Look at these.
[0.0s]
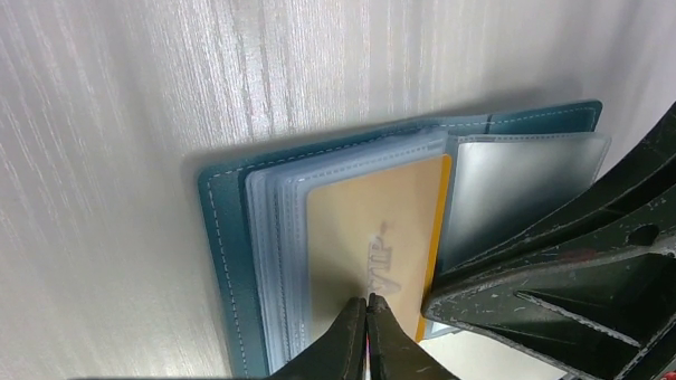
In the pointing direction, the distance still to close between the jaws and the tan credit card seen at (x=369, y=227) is 1.5 centimeters.
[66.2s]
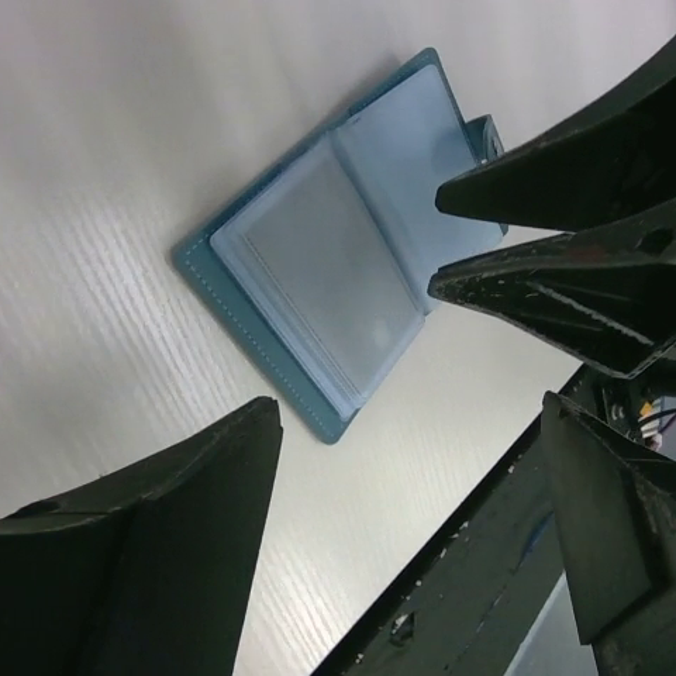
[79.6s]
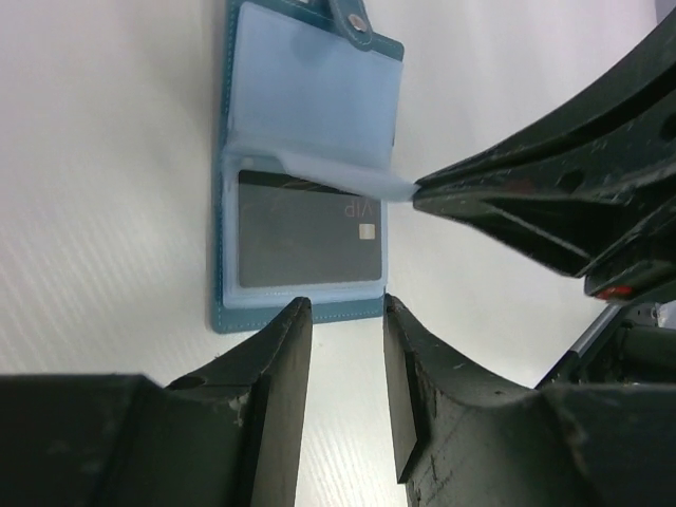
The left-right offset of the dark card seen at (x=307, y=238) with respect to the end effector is 1.9 centimeters left.
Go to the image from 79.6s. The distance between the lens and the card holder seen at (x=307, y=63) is 20.0 centimeters.
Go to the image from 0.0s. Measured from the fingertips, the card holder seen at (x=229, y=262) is 4.8 centimeters away.
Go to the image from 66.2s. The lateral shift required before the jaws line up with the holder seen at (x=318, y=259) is 3.5 centimeters left.
